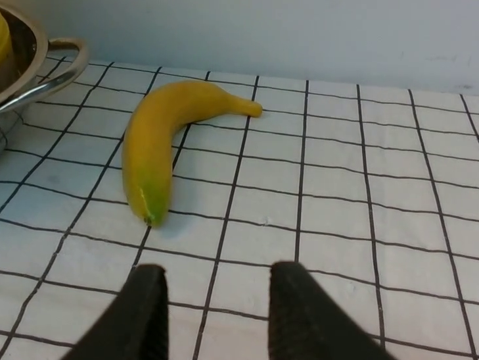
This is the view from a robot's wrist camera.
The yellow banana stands 0.032 meters high.
